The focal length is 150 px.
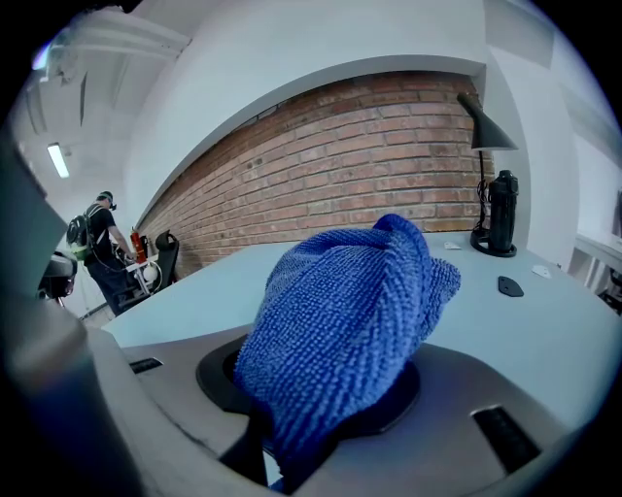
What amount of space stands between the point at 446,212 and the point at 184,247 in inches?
81.46

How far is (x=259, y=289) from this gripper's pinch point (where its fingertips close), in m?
0.266

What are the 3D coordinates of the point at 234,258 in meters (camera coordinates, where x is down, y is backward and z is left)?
(0.054, -0.643, 0.360)

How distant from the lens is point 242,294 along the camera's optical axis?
32.8 centimetres

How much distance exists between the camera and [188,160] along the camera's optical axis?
0.756m

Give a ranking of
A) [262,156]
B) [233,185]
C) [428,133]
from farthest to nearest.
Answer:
[233,185] > [262,156] > [428,133]

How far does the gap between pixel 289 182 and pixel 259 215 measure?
252 millimetres

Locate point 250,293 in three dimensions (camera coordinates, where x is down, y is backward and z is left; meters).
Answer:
(0.111, -0.328, 0.146)

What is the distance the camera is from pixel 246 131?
64.2 centimetres

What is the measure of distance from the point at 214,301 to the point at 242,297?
3.18 inches

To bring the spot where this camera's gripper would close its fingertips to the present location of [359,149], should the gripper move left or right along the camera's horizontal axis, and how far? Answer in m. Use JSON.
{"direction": "right", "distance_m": 0.195}

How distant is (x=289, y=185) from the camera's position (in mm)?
660

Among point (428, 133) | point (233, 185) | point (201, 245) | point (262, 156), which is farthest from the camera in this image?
point (201, 245)

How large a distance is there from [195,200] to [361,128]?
1.236 m

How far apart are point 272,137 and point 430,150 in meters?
0.691

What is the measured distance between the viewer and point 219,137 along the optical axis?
64.1 centimetres

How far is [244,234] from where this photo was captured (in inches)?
34.12

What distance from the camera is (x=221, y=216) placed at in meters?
0.905

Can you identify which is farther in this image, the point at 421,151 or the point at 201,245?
the point at 201,245

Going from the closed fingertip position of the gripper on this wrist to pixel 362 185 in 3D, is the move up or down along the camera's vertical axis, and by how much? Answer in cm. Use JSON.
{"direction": "up", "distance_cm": 29.9}

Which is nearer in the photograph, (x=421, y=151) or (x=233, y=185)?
(x=421, y=151)

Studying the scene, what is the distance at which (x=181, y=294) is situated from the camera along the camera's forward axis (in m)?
0.362

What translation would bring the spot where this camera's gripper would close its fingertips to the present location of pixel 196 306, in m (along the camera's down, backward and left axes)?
(0.095, -0.191, 0.279)

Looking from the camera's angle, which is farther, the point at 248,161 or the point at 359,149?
the point at 248,161

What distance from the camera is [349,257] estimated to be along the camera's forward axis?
0.064m

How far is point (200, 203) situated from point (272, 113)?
83.8 centimetres

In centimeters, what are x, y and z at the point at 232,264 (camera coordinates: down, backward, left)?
(7.2, -56.6, 32.7)
